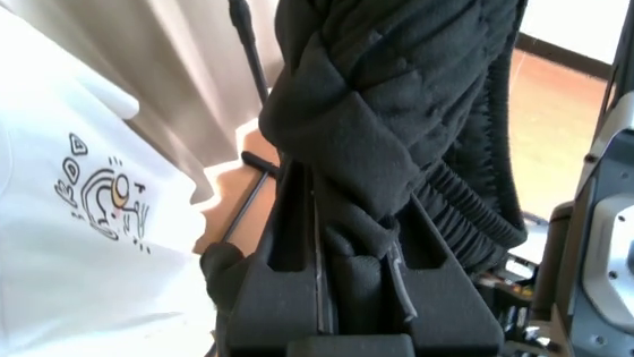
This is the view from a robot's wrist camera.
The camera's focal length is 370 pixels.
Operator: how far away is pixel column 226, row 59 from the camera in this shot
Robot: The camera is 1045 millimeters from pixel column 226, row 59.
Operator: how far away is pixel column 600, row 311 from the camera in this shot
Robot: The camera is 368 millimeters from pixel column 600, row 311.
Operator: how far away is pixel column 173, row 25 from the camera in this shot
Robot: The camera is 794 millimeters from pixel column 173, row 25.
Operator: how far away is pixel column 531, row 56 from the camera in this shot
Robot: The camera is 1600 millimeters from pixel column 531, row 56.
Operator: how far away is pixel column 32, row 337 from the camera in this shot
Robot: The camera is 284 millimeters from pixel column 32, row 337.
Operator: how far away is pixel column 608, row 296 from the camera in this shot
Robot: The camera is 364 millimeters from pixel column 608, row 296.
